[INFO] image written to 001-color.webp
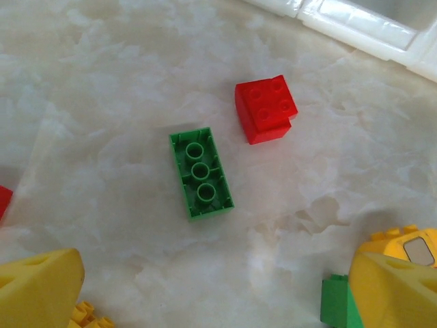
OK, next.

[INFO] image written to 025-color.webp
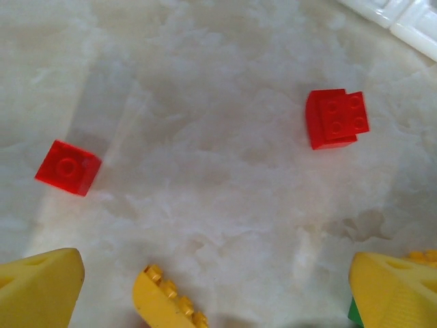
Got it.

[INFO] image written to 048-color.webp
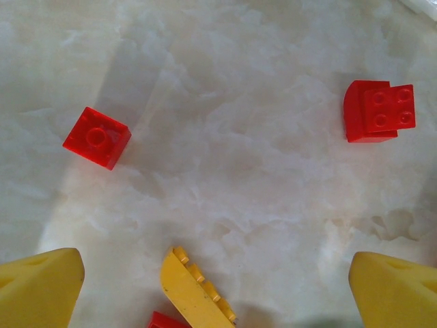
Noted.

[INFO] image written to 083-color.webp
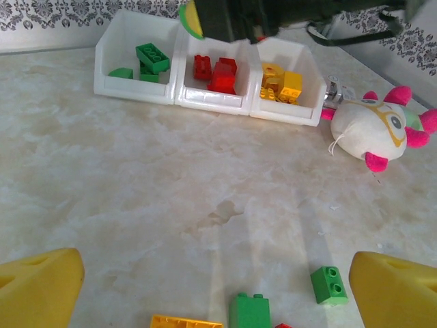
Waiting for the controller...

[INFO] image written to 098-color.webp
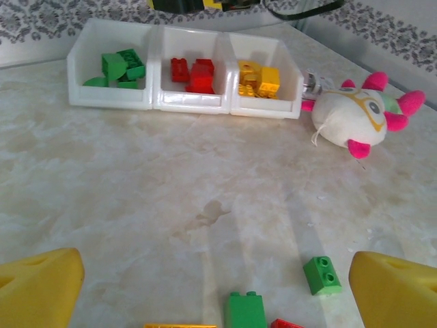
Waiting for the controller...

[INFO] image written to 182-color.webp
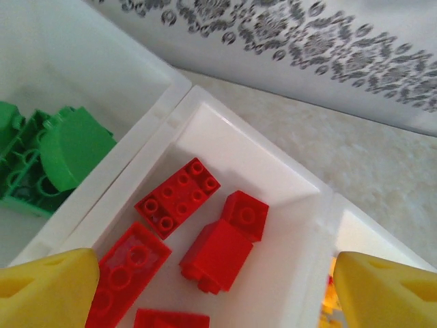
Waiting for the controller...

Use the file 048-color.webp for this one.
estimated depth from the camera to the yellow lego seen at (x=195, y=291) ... 16.5 centimetres
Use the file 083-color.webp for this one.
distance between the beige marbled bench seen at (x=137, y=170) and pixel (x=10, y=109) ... 21.4 centimetres
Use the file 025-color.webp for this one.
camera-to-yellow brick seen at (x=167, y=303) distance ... 17.2 centimetres
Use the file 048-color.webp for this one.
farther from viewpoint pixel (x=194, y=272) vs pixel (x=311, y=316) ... pixel (x=311, y=316)
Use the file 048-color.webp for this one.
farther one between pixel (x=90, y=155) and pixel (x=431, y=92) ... pixel (x=431, y=92)
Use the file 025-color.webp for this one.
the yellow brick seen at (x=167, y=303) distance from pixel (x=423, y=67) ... 32.8 centimetres
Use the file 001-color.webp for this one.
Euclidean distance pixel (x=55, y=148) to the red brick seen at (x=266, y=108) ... 16.2 centimetres
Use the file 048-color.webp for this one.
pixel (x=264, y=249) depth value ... 20.8 centimetres
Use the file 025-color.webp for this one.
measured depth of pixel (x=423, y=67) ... 27.5 centimetres
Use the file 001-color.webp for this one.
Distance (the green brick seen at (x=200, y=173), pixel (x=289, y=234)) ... 8.4 centimetres
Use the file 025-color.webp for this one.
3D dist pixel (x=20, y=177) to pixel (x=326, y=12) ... 32.3 centimetres
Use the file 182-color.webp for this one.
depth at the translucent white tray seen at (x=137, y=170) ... 13.7 centimetres
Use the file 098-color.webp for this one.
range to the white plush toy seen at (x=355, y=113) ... 40.2 centimetres
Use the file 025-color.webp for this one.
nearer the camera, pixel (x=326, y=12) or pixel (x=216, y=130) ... pixel (x=216, y=130)
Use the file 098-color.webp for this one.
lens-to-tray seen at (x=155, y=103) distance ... 41.0 centimetres
